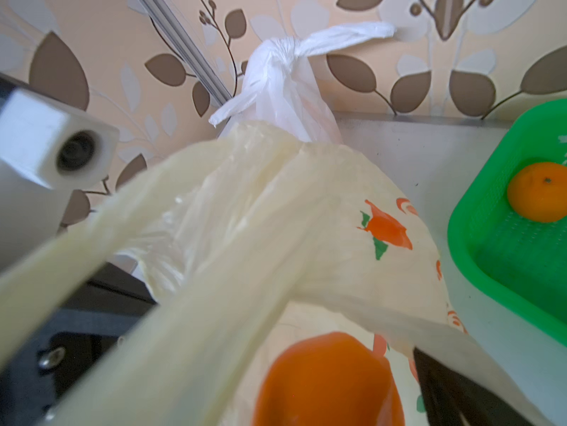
fingertip-to-knot at pixel (283,47) distance: 373 mm
